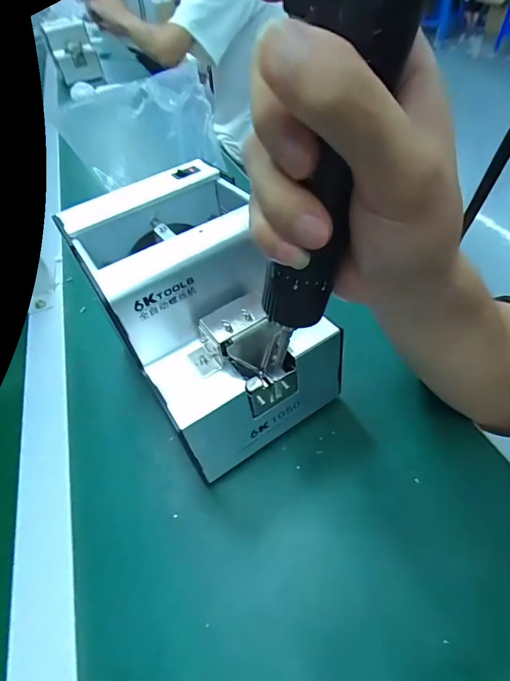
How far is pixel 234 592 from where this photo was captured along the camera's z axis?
0.237 meters

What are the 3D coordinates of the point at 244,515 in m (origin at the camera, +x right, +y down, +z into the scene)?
(-0.007, 0.119, 0.265)

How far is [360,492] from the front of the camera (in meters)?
0.276

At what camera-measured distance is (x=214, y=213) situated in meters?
0.313

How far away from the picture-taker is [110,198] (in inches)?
11.34

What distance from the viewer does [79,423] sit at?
32.8 centimetres

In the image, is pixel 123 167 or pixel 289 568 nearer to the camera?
pixel 289 568

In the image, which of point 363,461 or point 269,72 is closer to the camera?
point 269,72

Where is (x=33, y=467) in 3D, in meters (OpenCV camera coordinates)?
(-0.179, 0.102, 0.313)

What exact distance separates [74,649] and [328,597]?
150 millimetres

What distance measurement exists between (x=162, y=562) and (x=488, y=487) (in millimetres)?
226

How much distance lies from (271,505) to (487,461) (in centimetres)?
15.6

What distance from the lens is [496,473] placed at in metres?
0.270

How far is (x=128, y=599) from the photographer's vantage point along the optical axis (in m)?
0.237

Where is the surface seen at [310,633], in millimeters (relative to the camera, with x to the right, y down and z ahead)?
(32, 169, 224)

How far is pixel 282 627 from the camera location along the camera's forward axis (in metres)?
0.225

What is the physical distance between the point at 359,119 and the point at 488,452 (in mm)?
257

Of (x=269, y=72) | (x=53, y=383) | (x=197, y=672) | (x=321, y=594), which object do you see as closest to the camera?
(x=269, y=72)

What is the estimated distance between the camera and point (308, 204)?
14.6cm

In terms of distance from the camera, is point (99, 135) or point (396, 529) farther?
point (99, 135)

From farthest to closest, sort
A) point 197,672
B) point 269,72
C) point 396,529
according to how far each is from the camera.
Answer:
point 396,529, point 197,672, point 269,72

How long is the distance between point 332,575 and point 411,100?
0.848 ft

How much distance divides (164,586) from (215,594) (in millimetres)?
33
